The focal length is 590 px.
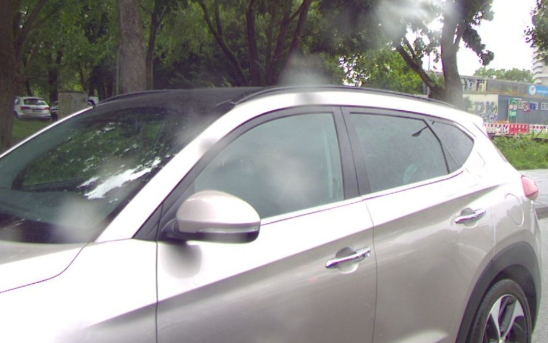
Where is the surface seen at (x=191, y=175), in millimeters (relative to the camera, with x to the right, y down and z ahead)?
(-485, 18, 3416)

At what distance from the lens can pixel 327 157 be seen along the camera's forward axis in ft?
9.28

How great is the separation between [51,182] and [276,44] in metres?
19.8

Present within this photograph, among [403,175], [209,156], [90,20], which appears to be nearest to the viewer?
[403,175]

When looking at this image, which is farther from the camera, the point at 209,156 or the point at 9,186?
the point at 209,156

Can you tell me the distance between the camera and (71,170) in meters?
3.08

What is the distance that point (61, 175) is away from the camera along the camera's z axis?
3.00 meters

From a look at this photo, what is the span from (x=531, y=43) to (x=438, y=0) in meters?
4.17

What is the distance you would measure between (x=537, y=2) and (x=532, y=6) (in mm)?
205

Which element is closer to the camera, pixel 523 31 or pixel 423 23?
pixel 423 23

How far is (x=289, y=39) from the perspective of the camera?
77.7 ft

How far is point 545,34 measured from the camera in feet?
74.2

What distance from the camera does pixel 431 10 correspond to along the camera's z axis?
2144 centimetres

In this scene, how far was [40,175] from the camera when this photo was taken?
298 centimetres

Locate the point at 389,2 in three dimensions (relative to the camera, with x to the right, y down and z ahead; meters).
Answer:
(2.69, -3.81, 13.76)

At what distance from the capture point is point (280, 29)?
2233 cm

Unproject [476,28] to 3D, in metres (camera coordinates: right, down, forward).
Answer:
(6.30, -4.31, 18.72)

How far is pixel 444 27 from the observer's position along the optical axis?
16.6 meters

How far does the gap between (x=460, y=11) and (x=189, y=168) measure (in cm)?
1455

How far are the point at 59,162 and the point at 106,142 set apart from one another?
261mm

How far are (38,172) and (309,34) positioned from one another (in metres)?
22.8

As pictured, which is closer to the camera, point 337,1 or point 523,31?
point 337,1

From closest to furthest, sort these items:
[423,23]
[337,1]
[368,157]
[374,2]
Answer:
[368,157] < [374,2] < [337,1] < [423,23]
